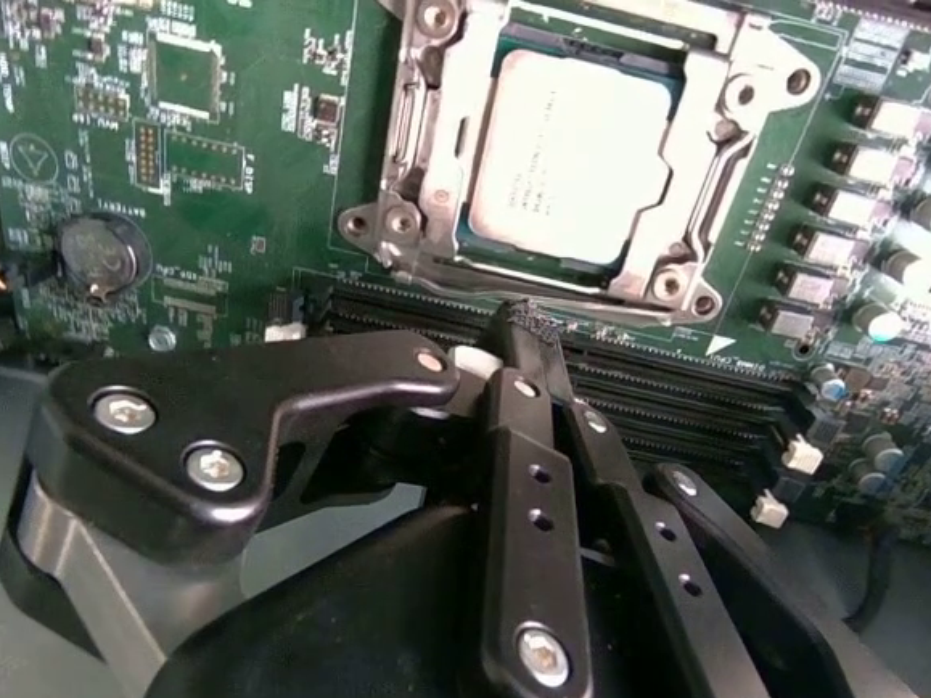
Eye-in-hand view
<question>From the cpu cover near column 439, row 114, how far is the round coin battery near column 95, row 256?</question>
<answer>3.9 inches</answer>
<question>How broad is the round coin battery near column 95, row 256?</question>
<answer>0.9 inches</answer>
<question>If I'm looking through this camera, how far away is the green board near column 262, row 131?</question>
<answer>6.1 inches</answer>
